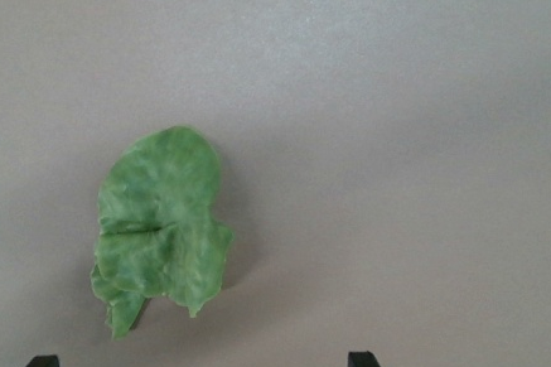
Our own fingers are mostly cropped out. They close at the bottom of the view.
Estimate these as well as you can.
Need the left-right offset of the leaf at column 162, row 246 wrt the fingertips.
3.6 cm to the left, more or less.

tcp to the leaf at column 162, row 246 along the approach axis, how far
14.5 cm along the approach axis.

